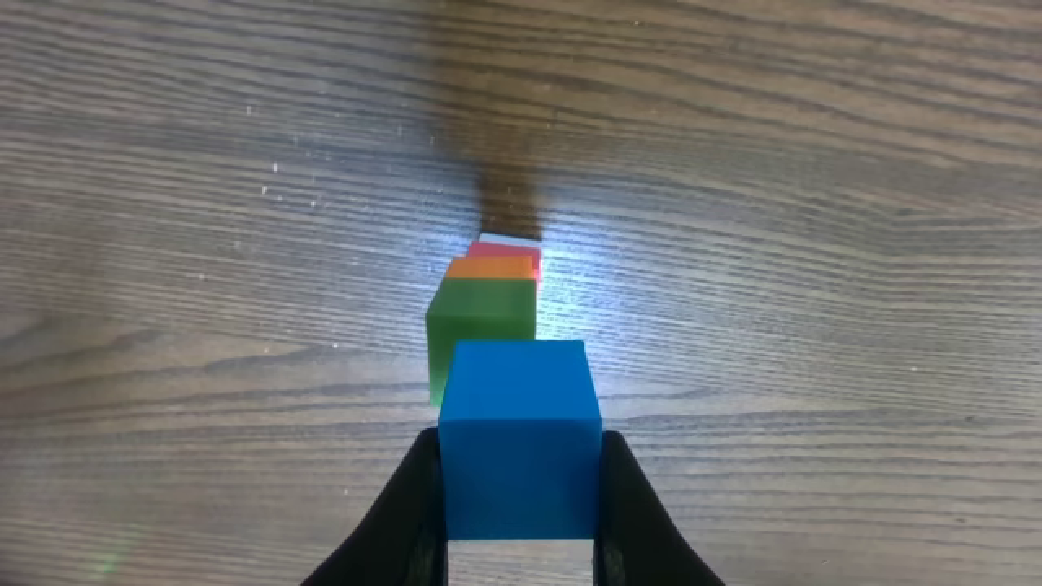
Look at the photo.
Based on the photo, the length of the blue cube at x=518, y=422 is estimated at 4 cm.
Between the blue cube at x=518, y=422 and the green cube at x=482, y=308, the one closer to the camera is the blue cube.
